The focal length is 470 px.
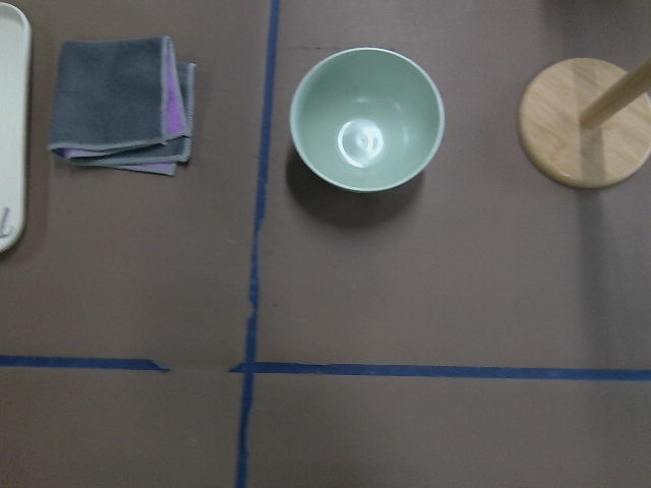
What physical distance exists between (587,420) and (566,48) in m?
0.366

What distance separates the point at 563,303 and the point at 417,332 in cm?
13.9

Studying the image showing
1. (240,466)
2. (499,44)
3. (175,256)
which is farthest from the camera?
(499,44)

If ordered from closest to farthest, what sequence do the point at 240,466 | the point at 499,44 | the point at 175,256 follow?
the point at 240,466 < the point at 175,256 < the point at 499,44

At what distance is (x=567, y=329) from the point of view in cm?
43.6

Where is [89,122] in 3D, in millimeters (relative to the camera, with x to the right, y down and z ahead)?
(-233, -118, 460)

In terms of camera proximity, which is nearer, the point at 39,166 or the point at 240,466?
the point at 240,466

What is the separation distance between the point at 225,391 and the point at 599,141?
42.9 centimetres

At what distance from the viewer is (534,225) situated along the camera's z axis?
453mm

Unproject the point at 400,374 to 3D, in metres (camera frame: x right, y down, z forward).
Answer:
(0.067, 0.121, 0.431)

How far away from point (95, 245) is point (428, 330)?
0.328 m

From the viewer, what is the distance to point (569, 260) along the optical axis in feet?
1.465

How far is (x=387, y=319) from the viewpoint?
17.30 inches

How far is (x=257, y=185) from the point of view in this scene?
46.3 cm

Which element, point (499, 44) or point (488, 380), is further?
point (499, 44)

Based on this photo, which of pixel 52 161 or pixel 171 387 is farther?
pixel 52 161

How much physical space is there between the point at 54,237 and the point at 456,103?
417mm

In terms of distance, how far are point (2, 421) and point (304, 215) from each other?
0.335 m

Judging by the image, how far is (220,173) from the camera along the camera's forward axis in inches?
18.31

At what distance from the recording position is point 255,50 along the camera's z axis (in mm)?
487

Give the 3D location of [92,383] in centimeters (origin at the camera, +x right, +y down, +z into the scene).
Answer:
(-21.6, 13.0, 43.2)

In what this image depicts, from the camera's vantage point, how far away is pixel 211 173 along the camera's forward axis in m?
0.465

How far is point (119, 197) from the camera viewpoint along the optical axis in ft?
1.514
